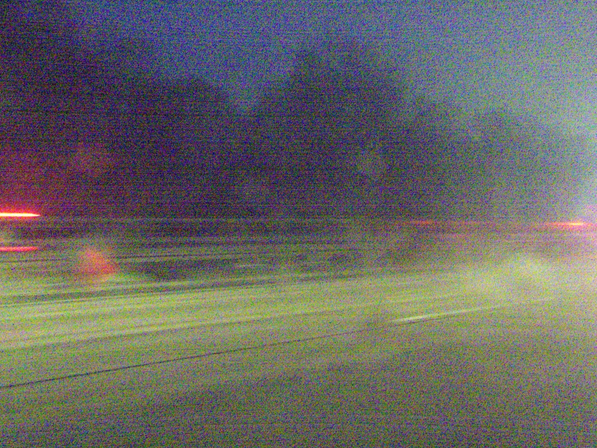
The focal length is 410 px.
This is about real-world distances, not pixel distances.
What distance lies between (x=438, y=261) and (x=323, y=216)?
3.87m

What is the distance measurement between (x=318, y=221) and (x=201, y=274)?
5434 millimetres

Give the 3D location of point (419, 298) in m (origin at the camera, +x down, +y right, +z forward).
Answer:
(1.26, 2.15, 7.25)

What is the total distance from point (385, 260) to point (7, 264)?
29.3ft

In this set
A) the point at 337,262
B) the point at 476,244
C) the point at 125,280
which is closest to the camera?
the point at 125,280

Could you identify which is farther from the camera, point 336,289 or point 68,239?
point 68,239

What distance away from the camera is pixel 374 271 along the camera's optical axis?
33.6ft

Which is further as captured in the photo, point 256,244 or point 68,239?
point 256,244

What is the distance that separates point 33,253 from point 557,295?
10019mm

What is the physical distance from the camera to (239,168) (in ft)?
150

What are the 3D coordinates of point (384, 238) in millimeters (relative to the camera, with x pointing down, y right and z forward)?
(429, 2610, 12439)

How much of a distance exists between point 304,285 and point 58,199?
143ft

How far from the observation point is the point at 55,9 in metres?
1.21

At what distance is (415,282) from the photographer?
29.2 feet

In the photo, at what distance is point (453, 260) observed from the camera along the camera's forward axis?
13021 mm

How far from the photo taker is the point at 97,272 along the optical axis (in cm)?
864

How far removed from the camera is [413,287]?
323 inches

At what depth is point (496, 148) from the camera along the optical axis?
61431 mm

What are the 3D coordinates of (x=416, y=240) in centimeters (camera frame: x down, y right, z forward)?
(52, 381, 1317)

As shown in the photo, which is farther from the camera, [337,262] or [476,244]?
[476,244]

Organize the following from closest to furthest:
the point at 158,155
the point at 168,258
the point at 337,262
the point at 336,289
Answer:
1. the point at 336,289
2. the point at 168,258
3. the point at 337,262
4. the point at 158,155

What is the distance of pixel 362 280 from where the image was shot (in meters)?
9.03

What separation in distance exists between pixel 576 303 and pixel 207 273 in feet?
23.7
